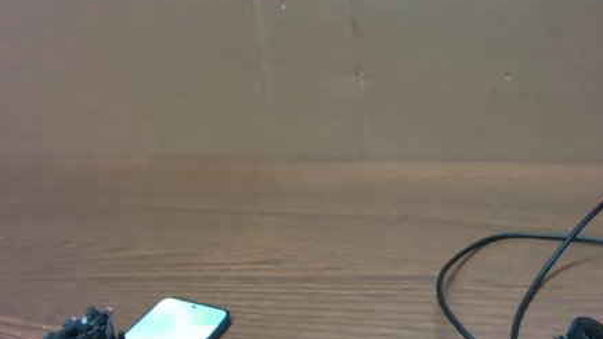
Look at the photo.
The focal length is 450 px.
Camera-to-point 271,122 range, in millimeters? Roughly is fine. 688
Point 437,103 — depth, in millimeters? Roughly is fine. 581
In this picture, how far from the camera is point 448,49, in millimeters? Roughly is fine. 551
how far is point 544,292 from point 372,276 in real life
Answer in millimeters. Roughly is fine. 146
